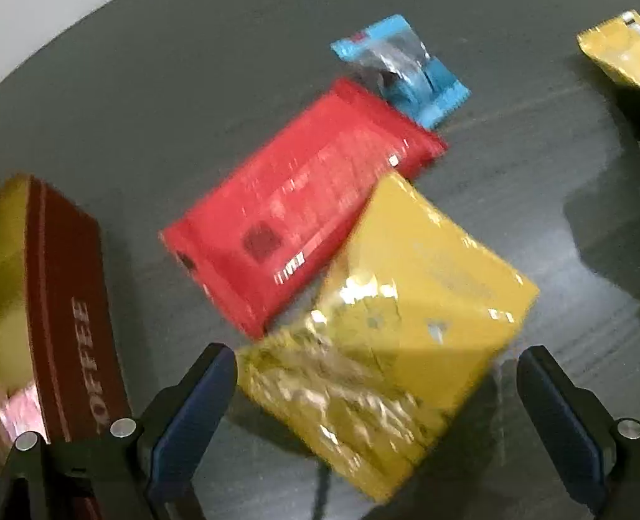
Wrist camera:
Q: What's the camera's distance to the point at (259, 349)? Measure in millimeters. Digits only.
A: 126
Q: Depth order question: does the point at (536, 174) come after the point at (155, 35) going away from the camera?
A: No.
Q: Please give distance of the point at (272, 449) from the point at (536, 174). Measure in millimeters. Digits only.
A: 158
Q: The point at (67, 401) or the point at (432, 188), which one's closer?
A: point at (67, 401)
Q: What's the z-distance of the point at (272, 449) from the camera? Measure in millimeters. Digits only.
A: 129
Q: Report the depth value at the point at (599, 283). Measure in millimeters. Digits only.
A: 127
